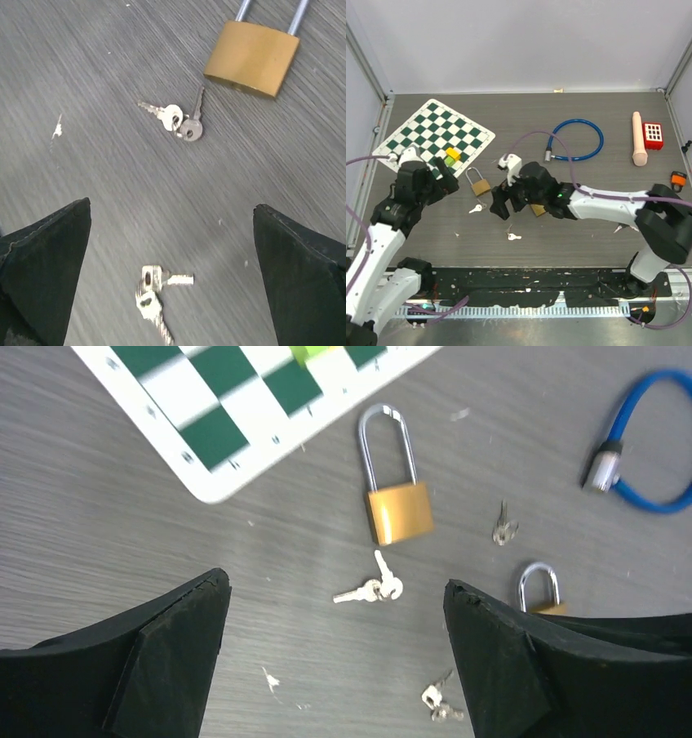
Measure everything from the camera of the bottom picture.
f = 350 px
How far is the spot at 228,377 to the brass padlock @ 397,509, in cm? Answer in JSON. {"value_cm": 16.5}
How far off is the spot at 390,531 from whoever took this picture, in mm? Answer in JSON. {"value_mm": 297}
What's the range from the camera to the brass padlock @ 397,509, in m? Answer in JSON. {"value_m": 0.298}
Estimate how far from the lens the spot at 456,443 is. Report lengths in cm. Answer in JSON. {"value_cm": 33.5}
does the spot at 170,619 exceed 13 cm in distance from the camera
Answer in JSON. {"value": false}
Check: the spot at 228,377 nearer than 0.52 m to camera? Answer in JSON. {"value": true}
